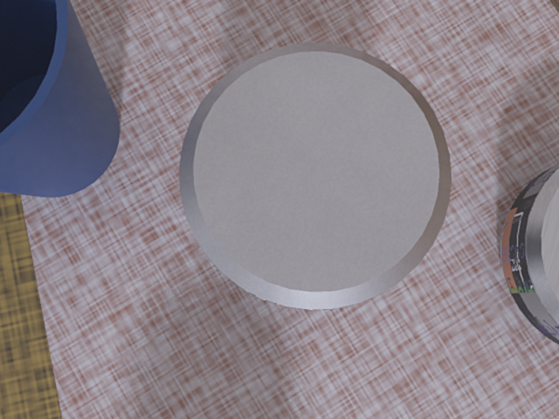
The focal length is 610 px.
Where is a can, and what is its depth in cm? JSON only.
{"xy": [314, 175], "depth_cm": 14.2}
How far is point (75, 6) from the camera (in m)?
0.278
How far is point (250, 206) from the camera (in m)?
0.141
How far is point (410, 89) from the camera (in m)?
0.147
